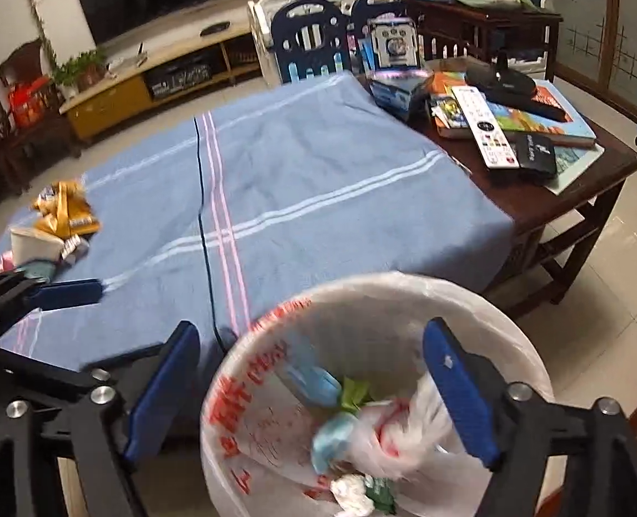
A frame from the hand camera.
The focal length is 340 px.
By what amount is the white liner @ (374, 284) deeper than the white plastic bag @ (402, 424)? Roughly is fine. Write numbers in words.
Answer: six centimetres
What is the true 3D distance from the blue crumpled wad @ (319, 381) to the white plastic bag @ (402, 424)? Roughly is fine. Write numbers in words.
Answer: eleven centimetres
Which one is closer up, the yellow wrapper @ (63, 209) or the dark wooden table @ (568, 201)?
Answer: the dark wooden table
Camera-to-paper cup @ (33, 245) range? Roughly is fine. Write numbers in words.
Answer: thirty-seven centimetres
Tell me: point (438, 284) or point (89, 194), which is nearer the camera?
Answer: point (438, 284)
Which is closer: point (169, 183), point (414, 351)?
Answer: point (414, 351)
